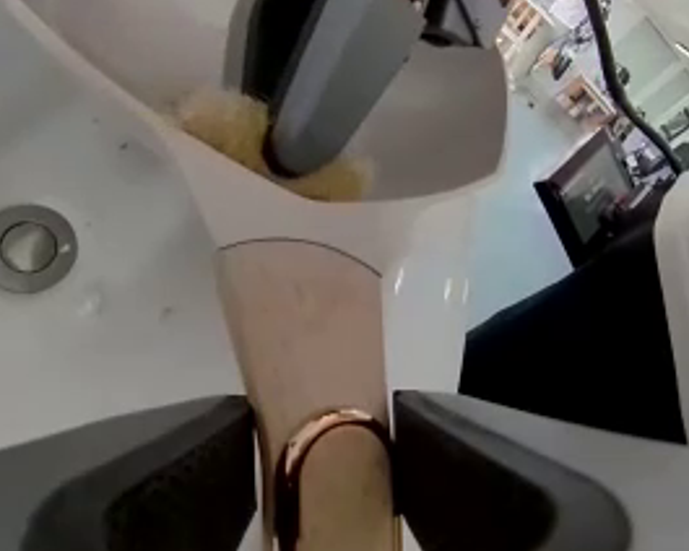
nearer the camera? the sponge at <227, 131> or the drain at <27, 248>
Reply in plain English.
The sponge is nearer.
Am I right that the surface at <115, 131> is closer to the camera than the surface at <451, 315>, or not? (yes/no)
No.
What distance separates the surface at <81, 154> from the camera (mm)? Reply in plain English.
230mm.
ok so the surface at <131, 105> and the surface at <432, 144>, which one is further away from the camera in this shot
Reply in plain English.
the surface at <432, 144>
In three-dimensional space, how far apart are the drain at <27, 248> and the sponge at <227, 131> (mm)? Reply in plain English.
I get 179mm.
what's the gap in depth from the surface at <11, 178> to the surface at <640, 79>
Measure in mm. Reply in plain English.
by 2978mm
